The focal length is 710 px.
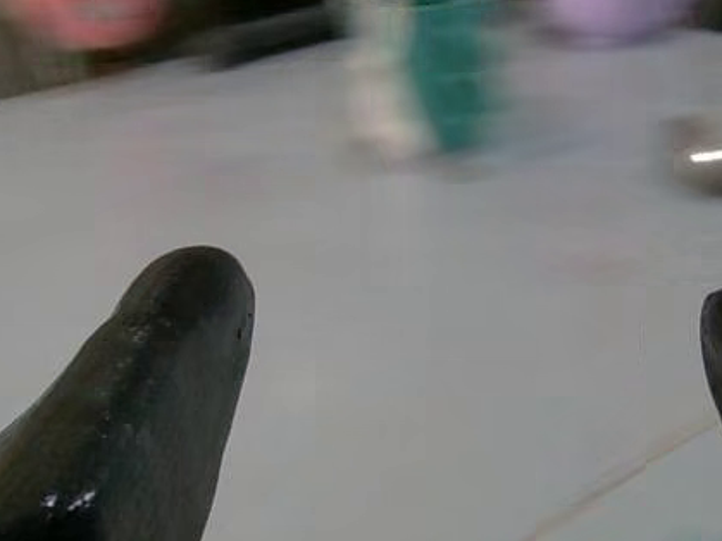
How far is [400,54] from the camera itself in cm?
38.4

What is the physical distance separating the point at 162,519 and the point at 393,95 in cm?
35.6

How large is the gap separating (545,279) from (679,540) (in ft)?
0.451

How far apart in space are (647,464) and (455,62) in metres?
0.249

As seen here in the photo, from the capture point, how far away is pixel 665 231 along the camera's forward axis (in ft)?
1.046

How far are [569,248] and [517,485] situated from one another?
5.64 inches

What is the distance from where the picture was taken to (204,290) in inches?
3.54

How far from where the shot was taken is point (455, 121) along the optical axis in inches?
15.88

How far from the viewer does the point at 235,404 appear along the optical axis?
10.1 cm

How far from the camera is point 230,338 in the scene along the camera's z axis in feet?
0.311

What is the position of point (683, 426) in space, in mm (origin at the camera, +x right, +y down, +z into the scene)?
(103, 50, 215)

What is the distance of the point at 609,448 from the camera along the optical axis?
8.34 inches

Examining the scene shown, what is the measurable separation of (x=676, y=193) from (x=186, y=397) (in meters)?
0.332

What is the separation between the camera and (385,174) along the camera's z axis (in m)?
0.422

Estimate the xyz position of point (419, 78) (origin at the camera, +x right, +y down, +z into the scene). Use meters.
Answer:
(0.033, -0.108, 0.388)

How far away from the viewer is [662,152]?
15.55 inches

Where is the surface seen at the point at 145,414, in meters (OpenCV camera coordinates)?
(-0.020, 0.013, 0.068)
